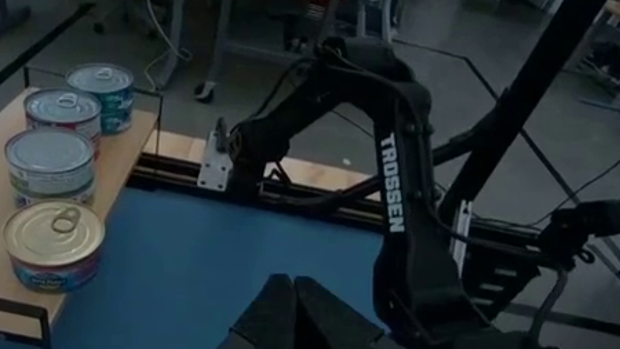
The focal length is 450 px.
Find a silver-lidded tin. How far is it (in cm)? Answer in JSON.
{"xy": [48, 151], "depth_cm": 45.5}
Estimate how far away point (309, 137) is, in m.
2.795
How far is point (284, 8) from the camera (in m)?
3.120
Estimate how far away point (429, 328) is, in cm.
39.3
